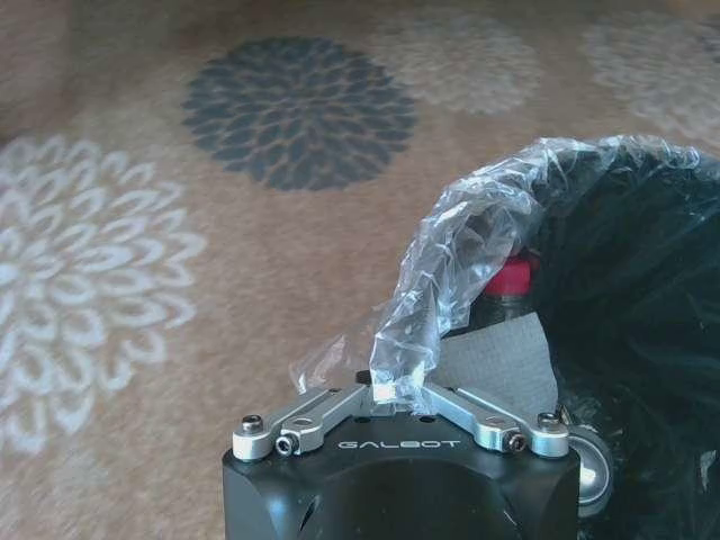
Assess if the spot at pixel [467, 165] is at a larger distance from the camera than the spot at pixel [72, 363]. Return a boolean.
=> True
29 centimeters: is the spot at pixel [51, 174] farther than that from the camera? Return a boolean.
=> True
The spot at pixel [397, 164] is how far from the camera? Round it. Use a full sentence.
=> The spot at pixel [397, 164] appears at a camera distance of 68 centimeters.
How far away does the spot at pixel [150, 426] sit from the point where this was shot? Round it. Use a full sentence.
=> The spot at pixel [150, 426] lies at roughly 45 centimeters from the camera.
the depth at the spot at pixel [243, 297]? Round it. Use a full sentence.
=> Measured from the camera, the spot at pixel [243, 297] is 54 centimeters away.
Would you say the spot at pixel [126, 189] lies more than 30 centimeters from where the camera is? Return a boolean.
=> True
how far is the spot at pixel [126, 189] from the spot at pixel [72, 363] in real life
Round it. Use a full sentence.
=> As the crow flies, the spot at pixel [72, 363] to the spot at pixel [126, 189] is 25 centimeters.
